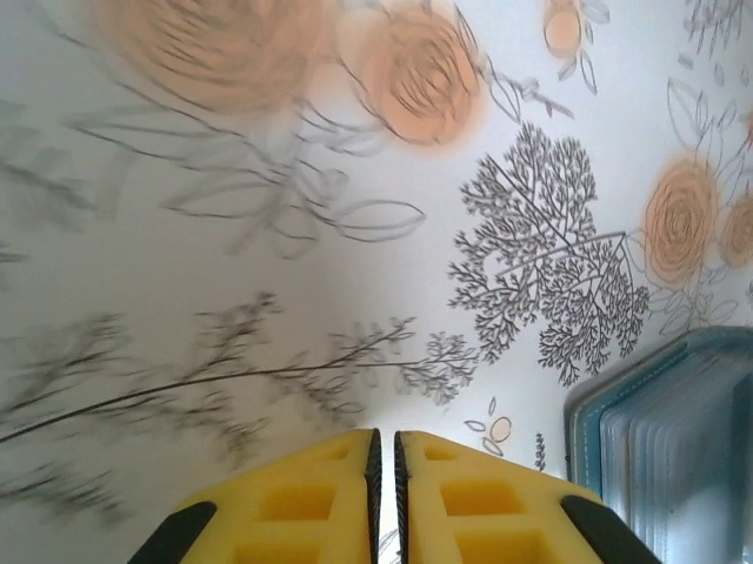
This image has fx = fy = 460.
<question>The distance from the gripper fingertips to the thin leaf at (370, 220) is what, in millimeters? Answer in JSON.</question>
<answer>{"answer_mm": 47}</answer>
